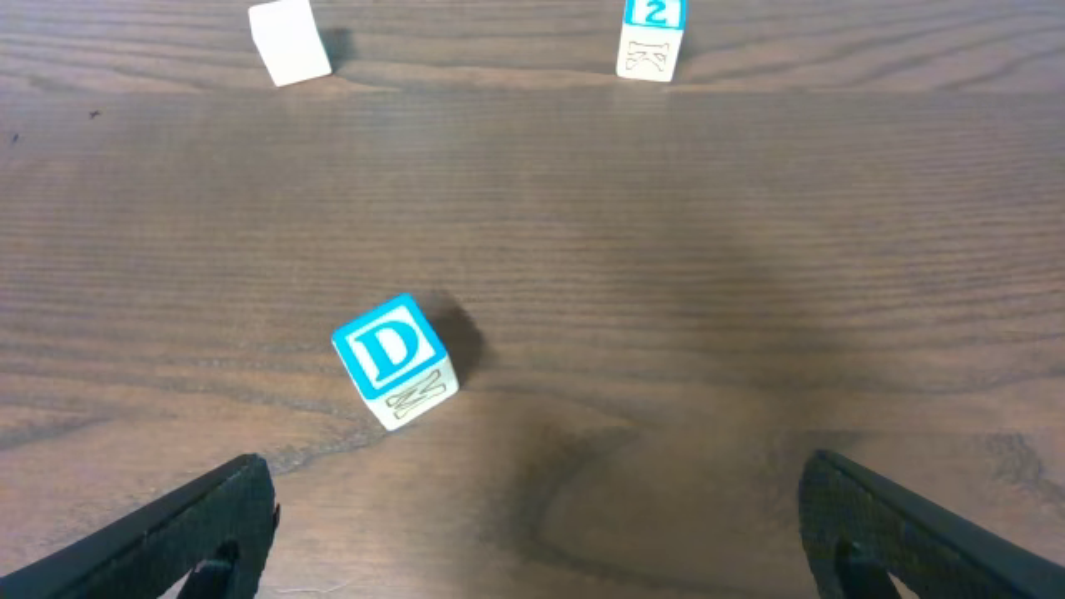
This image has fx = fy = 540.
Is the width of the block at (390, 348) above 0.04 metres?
No

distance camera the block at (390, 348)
177 millimetres

